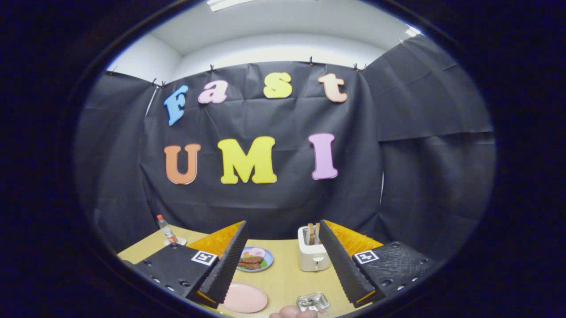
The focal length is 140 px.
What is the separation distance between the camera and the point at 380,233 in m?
0.70

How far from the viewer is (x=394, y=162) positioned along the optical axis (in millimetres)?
667

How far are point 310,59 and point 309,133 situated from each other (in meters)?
0.78

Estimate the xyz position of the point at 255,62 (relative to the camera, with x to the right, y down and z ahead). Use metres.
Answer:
(-0.248, -0.901, 0.837)

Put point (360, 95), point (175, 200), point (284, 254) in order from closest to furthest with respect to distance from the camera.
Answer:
1. point (284, 254)
2. point (175, 200)
3. point (360, 95)

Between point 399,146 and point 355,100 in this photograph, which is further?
point 355,100

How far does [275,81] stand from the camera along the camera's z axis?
84.9 cm

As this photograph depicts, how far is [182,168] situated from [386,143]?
133.0cm

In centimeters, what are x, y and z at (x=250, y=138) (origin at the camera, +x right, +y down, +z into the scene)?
(-21.5, -15.6, 81.3)

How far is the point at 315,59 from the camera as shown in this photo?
0.88 meters

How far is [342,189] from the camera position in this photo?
0.83m

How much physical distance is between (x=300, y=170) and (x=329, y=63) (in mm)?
1057

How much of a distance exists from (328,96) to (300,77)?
26.9cm

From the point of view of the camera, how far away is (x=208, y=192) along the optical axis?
2.505ft

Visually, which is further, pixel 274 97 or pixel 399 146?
pixel 274 97

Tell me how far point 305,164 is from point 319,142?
0.17 m

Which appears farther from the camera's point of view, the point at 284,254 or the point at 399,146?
the point at 399,146

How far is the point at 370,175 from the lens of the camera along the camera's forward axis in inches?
31.16

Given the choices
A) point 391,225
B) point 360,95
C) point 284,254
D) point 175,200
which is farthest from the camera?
point 360,95

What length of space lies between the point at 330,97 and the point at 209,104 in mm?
819

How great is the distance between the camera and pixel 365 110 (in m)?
0.81

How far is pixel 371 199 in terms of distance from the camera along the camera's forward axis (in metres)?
0.79

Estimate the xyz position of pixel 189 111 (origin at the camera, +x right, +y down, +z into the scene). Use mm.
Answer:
(-685, -405, 770)
